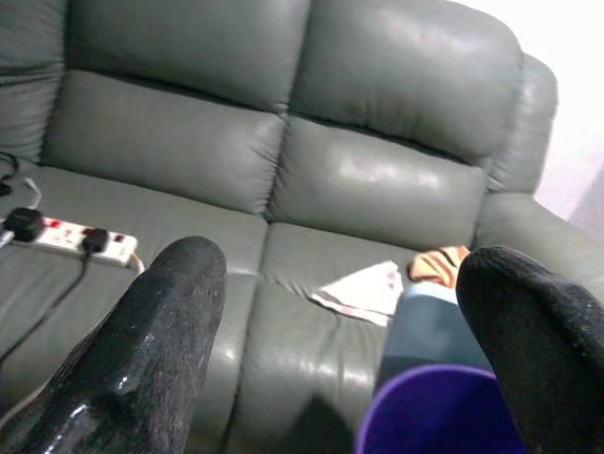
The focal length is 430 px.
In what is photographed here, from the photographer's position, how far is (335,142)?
3.419ft

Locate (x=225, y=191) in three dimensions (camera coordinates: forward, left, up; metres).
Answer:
(1.006, 0.177, 0.082)

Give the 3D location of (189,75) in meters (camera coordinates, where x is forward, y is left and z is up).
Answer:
(0.990, 0.257, 0.349)

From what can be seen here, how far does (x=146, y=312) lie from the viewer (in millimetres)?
66

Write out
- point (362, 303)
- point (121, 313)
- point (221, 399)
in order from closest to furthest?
point (121, 313) < point (221, 399) < point (362, 303)

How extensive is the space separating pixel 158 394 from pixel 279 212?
976 mm

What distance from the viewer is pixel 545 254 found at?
0.904 metres

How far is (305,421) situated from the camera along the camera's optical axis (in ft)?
2.055

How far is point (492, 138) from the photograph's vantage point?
1077mm

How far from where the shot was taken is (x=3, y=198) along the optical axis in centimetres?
81.4

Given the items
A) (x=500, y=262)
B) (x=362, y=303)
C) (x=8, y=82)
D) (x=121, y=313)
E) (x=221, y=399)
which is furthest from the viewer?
(x=8, y=82)

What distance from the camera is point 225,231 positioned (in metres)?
0.909

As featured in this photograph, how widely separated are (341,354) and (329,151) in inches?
20.73

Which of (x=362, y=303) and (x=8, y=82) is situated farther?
(x=8, y=82)

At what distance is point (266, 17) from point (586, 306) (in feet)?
3.355

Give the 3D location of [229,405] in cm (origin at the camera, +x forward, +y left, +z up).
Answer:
(62.4, 10.5, -25.9)

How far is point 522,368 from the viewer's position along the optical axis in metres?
0.076

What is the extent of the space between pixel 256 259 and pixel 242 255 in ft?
0.099

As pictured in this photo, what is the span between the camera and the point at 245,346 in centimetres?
65.5

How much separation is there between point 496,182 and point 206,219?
76.1cm

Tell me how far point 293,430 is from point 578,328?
63.3cm

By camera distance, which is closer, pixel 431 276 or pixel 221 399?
pixel 221 399
